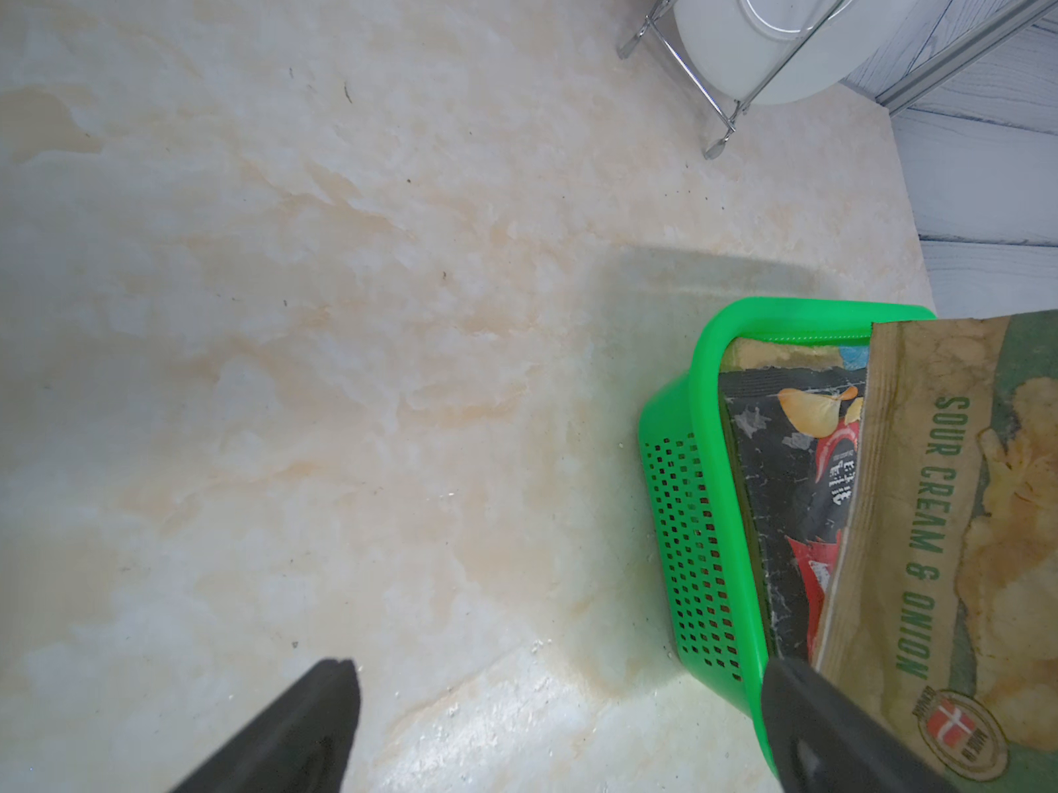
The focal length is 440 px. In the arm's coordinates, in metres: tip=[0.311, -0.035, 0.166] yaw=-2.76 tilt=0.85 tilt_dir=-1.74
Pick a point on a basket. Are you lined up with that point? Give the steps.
Basket: at (707, 384)
Where the gripper would land, going straight down: (390, 587)
Error right in the image ≈ 0.133 m
Error up in the image ≈ 0.095 m
Image right, in the arm's axes = (cos(yaw), sin(yaw)) = (cos(-2.76), sin(-2.76)) = (-0.928, -0.372)
Image up, in the arm's axes = (-sin(yaw), cos(yaw)) = (0.372, -0.928)
Move = error right × image right + error up × image up = 0.133 × (-0.928, -0.372) + 0.095 × (0.372, -0.928) = (-0.088, -0.138) m
New position = tip + move = (0.311, -0.035) + (-0.088, -0.138) = (0.223, -0.173) m
Length of the move = √((-0.088)² + (-0.138)²) = 0.164 m
Lined up (within 0.02 m)? 0.164 ≥ 0.02, so no
